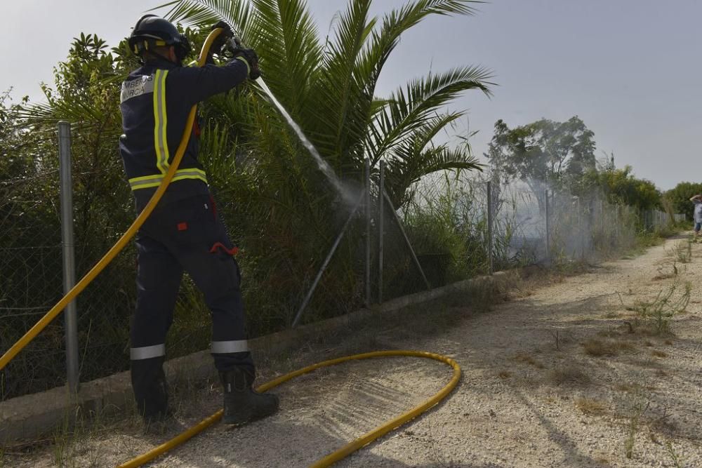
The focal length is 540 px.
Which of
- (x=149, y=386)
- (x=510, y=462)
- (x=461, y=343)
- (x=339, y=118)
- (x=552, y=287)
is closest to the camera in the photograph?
(x=510, y=462)

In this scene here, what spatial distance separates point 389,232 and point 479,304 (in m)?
1.24

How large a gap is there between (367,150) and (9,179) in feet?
10.4

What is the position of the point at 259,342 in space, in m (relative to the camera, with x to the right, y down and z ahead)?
(-0.69, 0.82, 4.12)

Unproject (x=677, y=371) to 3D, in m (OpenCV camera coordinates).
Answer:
(1.94, 0.82, 3.23)

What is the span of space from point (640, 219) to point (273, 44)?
18.8m

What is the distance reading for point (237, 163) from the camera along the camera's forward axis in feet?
14.9

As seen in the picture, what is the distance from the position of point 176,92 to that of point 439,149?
12.1 feet

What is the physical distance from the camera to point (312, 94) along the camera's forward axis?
5.04m

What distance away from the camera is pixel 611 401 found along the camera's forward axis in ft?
9.02

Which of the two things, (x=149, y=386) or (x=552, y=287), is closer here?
(x=149, y=386)

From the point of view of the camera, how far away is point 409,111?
5.61 meters

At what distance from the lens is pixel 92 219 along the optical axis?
148 inches

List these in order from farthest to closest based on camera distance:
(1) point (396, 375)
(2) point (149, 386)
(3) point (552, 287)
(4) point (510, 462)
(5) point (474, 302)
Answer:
(3) point (552, 287)
(5) point (474, 302)
(1) point (396, 375)
(2) point (149, 386)
(4) point (510, 462)

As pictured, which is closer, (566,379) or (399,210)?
(566,379)

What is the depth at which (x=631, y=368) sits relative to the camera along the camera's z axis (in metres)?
3.30

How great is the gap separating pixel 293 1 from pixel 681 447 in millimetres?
4201

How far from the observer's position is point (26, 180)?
3328mm

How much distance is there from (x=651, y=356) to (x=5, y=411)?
12.4 ft

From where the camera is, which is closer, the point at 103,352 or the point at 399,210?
the point at 103,352

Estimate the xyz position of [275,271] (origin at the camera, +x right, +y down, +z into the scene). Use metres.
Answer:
(-0.63, 0.31, 4.51)

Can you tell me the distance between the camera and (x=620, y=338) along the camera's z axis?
13.1 feet

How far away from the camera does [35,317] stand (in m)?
3.44
